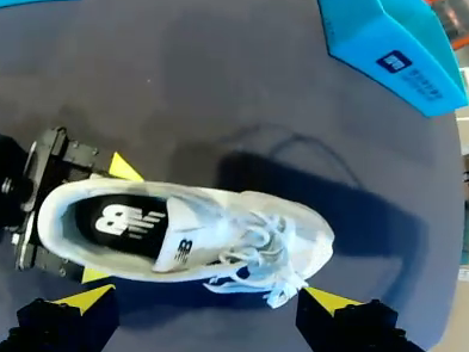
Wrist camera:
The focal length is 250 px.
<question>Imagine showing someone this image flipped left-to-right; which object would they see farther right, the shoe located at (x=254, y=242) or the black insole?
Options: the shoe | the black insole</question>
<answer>the black insole</answer>
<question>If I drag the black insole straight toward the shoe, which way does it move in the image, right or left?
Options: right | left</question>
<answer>right</answer>
